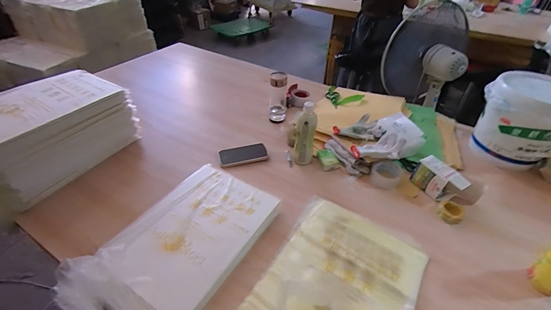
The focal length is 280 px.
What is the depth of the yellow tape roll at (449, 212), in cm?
80.3
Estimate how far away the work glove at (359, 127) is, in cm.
103.0
